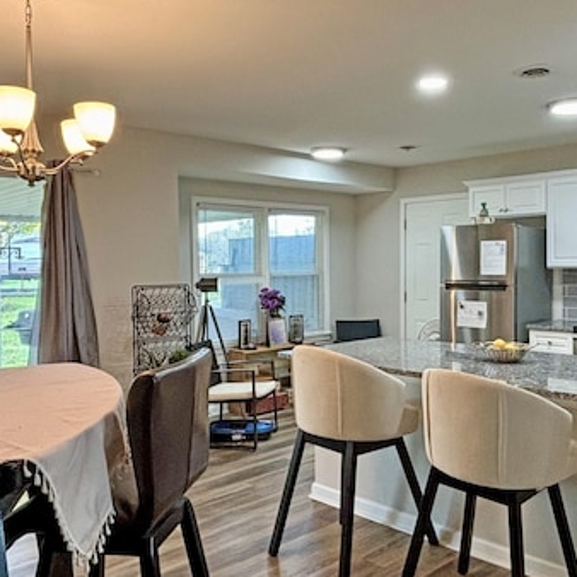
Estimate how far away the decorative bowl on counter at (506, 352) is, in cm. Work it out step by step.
Edges: (483, 349), (527, 353)
Real span ≈ 20.5 cm
Apparent span = √((527 - 483)² + (353 - 349)²) = 44 px
Focal length ≈ 650 px
Depth = focal length · real span / apparent span = 650 · 20.5 / 44 = 302.8 cm
